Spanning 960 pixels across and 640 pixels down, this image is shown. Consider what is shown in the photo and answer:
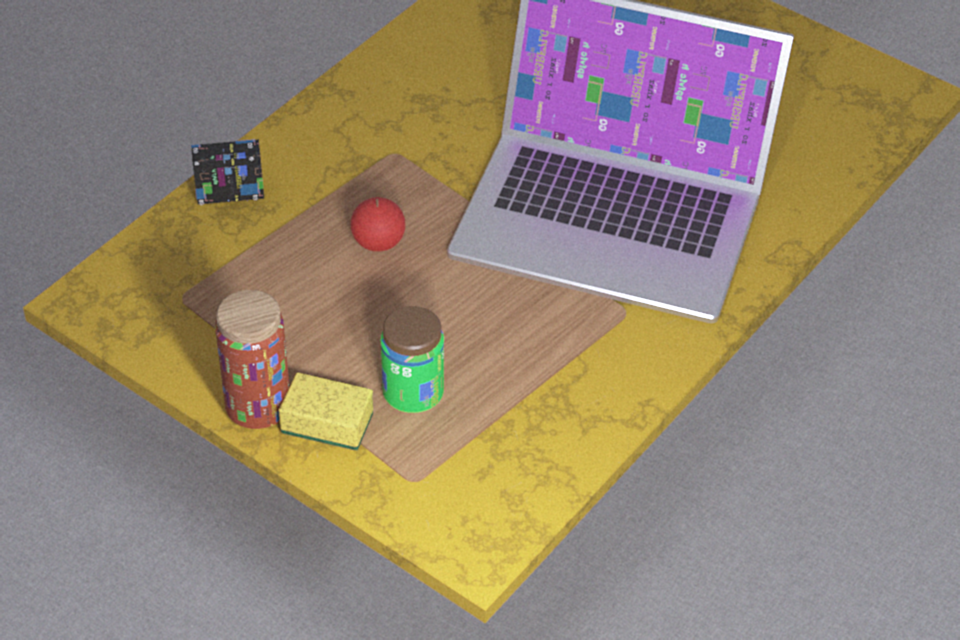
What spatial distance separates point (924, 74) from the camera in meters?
2.54

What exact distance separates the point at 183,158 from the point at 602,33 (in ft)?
4.59

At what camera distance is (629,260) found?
2288mm

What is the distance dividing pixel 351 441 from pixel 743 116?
624 millimetres

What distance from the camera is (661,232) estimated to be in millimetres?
2319

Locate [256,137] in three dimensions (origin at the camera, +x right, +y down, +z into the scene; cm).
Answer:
(-27.5, -22.5, 244.4)

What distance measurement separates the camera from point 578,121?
2.40 meters

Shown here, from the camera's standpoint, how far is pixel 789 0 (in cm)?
389.6

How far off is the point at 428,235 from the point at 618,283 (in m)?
0.23

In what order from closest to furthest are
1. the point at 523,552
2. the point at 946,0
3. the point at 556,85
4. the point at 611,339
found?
1. the point at 523,552
2. the point at 611,339
3. the point at 556,85
4. the point at 946,0

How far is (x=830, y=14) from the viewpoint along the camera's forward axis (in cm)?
386.8

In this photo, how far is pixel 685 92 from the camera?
2.34 meters

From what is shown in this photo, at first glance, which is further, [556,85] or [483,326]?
[556,85]

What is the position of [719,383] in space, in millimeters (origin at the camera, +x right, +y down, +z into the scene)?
(389, 103, 3223)

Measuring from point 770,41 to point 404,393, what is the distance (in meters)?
0.60

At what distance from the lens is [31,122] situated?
11.898 feet

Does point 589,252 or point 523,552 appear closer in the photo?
point 523,552
